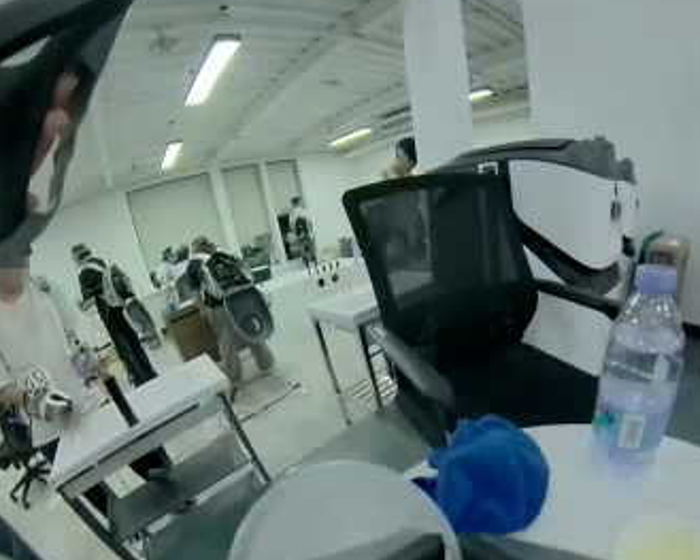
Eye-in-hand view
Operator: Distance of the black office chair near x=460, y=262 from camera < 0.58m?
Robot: No
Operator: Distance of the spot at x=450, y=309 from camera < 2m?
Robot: Yes
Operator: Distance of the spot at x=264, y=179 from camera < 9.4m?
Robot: Yes
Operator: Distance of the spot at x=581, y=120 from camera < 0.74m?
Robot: No
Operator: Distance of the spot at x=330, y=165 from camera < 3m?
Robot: No
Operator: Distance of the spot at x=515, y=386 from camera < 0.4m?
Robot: No
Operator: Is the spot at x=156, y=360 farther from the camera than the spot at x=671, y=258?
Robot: Yes
